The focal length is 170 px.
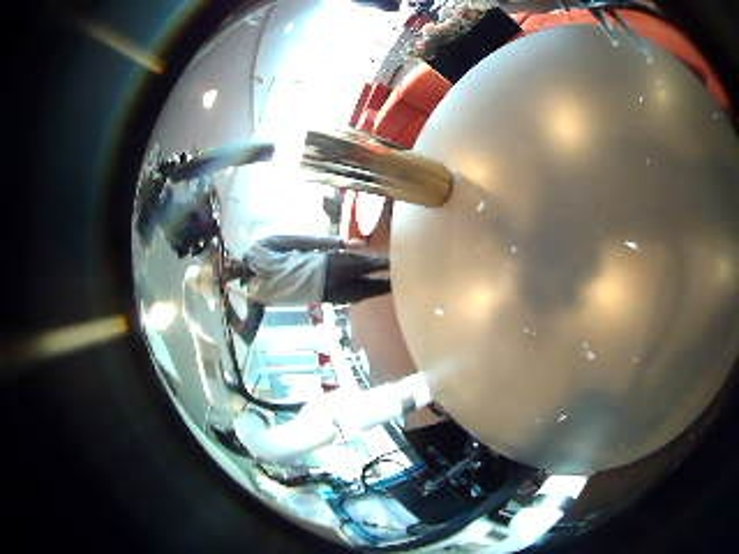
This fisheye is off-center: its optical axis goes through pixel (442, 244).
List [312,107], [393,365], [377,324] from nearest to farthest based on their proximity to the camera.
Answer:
[393,365]
[377,324]
[312,107]

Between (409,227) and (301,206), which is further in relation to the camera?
(301,206)

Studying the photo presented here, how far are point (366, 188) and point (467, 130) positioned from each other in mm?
238

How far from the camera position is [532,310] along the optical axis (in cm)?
21.5

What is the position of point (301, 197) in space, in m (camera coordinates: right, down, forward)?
(-3.971, -1.304, 3.878)

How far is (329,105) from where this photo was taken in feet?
10.718

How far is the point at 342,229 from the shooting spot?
2765 millimetres

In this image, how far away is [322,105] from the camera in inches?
125.14

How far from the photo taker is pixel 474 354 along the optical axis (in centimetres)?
27.9

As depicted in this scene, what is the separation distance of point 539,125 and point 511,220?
0.158 meters

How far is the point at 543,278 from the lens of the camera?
20.8 cm

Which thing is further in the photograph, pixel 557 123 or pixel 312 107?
pixel 312 107

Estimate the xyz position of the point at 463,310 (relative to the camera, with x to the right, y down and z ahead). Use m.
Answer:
(0.036, 0.124, 0.309)

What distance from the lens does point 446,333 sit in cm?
33.6

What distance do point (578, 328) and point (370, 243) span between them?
286.5cm

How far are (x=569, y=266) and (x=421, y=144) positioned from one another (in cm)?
46.6

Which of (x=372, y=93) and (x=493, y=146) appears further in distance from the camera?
(x=372, y=93)

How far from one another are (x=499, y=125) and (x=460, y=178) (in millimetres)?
126

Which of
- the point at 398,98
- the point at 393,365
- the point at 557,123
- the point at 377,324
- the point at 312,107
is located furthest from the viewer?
the point at 312,107

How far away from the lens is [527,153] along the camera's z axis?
0.229 metres

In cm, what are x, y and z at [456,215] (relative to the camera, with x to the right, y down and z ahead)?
(2.5, -5.5, 33.6)

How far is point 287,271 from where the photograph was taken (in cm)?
76.2

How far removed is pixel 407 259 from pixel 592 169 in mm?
434
